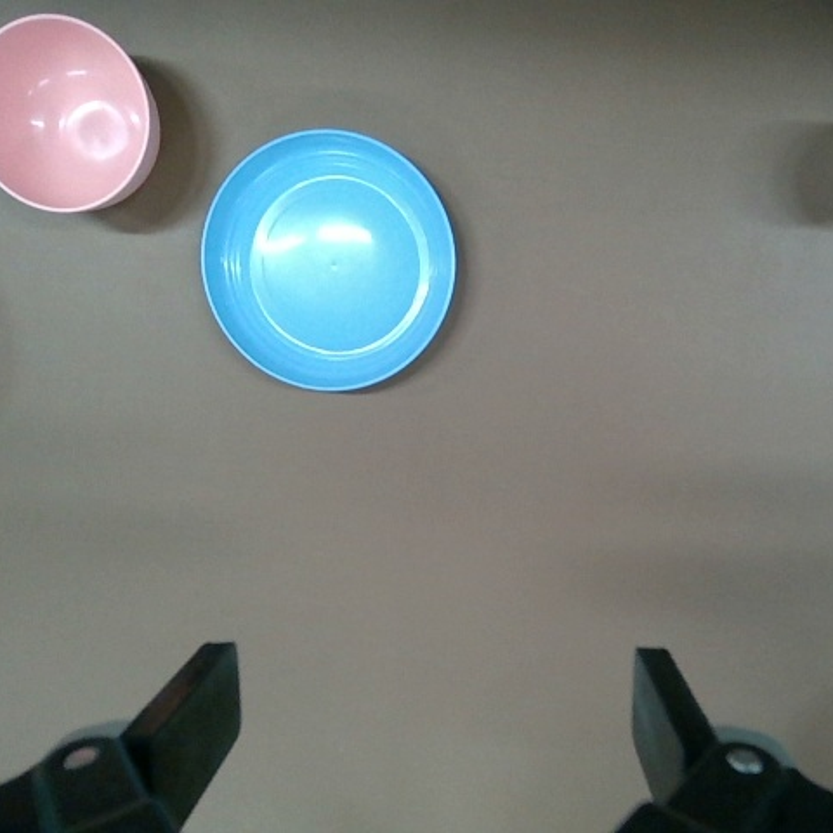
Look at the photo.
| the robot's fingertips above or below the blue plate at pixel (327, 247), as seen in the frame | below |
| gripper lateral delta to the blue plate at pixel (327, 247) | left: 11 centimeters |
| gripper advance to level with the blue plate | 39 centimeters |
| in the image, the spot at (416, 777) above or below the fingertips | below |
